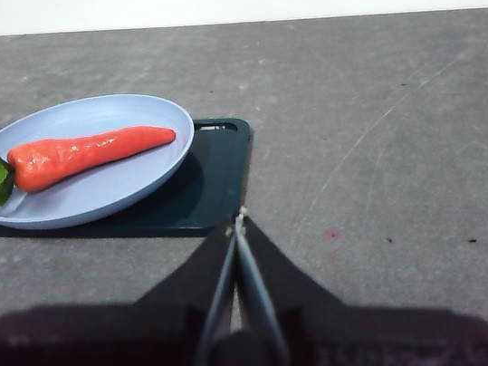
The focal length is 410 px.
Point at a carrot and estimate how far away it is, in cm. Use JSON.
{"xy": [43, 162], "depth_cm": 32.3}
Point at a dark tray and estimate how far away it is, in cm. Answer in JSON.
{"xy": [199, 196], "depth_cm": 32.5}
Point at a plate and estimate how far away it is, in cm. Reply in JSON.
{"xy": [100, 191], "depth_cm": 33.6}
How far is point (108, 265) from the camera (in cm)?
28.0
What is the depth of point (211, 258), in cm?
9.8
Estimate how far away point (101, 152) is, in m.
0.348
